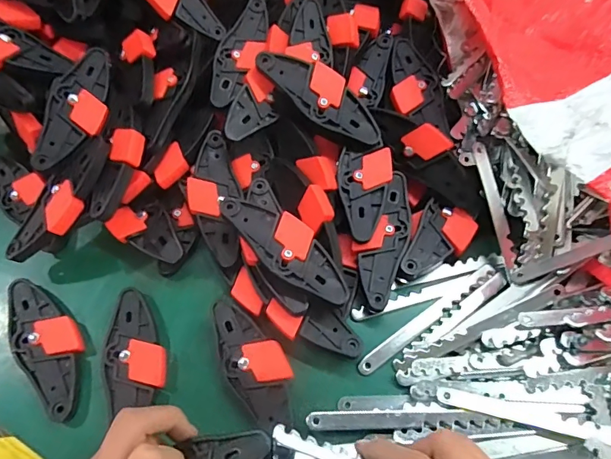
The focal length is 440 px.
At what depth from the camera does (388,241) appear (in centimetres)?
38.4

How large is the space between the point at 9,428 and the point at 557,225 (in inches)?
18.38

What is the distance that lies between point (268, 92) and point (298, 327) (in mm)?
210

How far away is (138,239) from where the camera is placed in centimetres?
39.4

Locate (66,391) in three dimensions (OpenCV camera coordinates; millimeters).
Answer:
(-186, 126, 346)

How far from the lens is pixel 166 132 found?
1.289 feet

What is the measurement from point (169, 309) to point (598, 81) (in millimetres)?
391

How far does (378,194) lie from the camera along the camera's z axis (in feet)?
1.26

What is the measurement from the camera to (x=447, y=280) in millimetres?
394

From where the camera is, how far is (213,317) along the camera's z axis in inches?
14.59

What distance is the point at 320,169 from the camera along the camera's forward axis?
382mm

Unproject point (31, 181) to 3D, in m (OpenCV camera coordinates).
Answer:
(-0.262, -0.046, 0.425)

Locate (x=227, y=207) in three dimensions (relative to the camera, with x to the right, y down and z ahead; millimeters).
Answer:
(-64, -18, 369)

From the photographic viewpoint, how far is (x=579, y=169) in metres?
0.30

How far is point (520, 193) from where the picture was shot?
380 millimetres

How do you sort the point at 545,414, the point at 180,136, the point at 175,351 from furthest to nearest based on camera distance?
the point at 180,136
the point at 175,351
the point at 545,414

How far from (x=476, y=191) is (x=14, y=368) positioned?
1.358 ft

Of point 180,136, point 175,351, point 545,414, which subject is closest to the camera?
point 545,414

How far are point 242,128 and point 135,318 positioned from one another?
18.7 centimetres

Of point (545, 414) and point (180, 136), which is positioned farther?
point (180, 136)

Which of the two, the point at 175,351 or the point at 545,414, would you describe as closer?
the point at 545,414

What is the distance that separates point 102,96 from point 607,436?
0.49m

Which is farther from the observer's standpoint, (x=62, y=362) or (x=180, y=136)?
(x=180, y=136)
